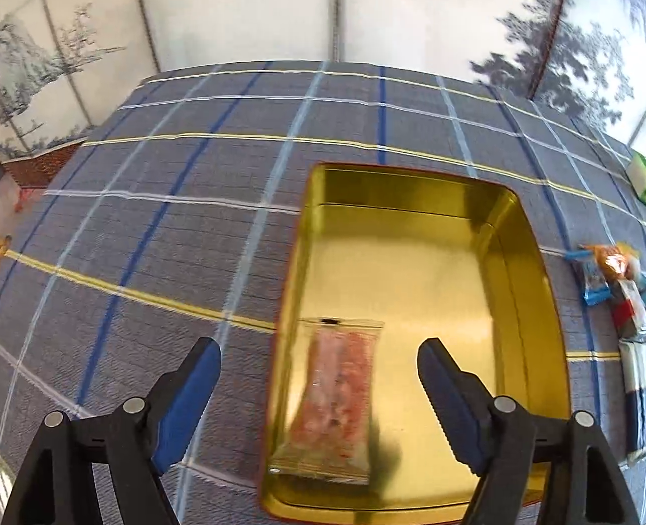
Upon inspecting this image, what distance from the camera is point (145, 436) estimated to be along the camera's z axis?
0.196 feet

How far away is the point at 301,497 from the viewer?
14.5cm

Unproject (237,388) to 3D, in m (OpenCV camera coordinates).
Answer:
(-0.056, 0.083, 0.185)

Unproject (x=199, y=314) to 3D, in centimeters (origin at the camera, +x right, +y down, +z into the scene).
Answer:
(-9.2, 3.8, 21.4)

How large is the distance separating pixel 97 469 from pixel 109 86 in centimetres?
108.5

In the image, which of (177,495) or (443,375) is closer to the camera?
(443,375)

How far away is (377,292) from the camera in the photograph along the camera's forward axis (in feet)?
0.738

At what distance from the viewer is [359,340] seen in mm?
185

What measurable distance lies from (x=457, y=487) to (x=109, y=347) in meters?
0.270

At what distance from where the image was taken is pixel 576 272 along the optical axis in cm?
23.1

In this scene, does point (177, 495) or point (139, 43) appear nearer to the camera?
point (177, 495)

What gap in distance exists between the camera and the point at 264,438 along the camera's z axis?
125 mm

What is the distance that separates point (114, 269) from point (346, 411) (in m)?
0.229

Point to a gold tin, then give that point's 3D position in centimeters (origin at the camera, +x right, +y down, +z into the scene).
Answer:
(512, 271), at (15.9, 0.8, 22.4)

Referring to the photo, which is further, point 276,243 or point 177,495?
point 276,243

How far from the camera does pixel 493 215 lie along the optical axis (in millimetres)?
250

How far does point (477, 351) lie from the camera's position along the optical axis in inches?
7.81

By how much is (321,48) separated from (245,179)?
1.719 feet
